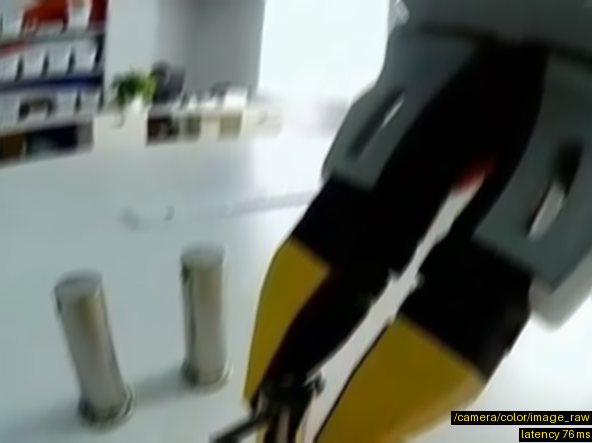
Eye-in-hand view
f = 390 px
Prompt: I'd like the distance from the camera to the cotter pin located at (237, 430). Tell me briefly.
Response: 8.8 centimeters.

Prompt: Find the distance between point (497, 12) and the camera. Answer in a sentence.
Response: The depth is 8.1 centimeters.

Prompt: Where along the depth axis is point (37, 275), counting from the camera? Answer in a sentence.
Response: The camera is 25.5 centimeters from point (37, 275).

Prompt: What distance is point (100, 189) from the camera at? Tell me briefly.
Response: 49.6 centimeters or so.

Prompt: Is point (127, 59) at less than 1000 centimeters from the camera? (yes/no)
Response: yes

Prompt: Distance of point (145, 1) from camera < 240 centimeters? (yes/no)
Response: no

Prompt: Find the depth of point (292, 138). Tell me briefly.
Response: Roughly 115.8 centimeters from the viewpoint.

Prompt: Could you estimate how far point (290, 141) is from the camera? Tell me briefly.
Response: Roughly 106.8 centimeters.

